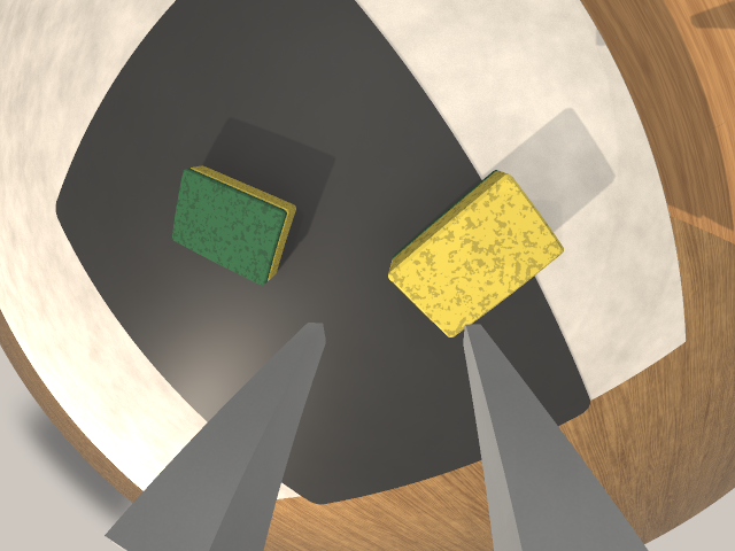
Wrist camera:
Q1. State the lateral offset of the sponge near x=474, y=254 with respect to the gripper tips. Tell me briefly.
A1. Looks like 5 cm to the right.

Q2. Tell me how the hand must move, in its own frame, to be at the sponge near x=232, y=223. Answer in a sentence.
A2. Go 12 cm to the left, 3 cm up and 9 cm forward.

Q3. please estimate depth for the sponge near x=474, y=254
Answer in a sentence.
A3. That's 20 cm.

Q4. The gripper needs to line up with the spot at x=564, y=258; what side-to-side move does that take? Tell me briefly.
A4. Maybe 12 cm to the right.

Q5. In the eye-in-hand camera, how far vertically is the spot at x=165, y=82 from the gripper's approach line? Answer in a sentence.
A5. Move 15 cm up.

